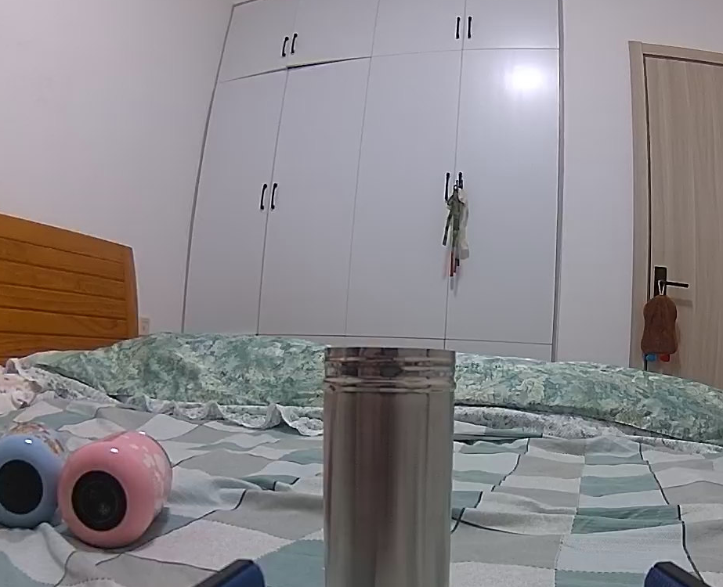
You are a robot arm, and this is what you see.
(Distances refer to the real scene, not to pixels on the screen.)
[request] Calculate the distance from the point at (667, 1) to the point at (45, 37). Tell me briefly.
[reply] My estimate is 2.67 m.
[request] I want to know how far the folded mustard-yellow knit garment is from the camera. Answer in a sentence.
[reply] No folded mustard-yellow knit garment in view, so I can't say.
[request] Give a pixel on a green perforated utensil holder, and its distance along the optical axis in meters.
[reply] The camera can't see the green perforated utensil holder from here.
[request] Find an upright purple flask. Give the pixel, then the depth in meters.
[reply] I don't see any upright purple flask in this image.
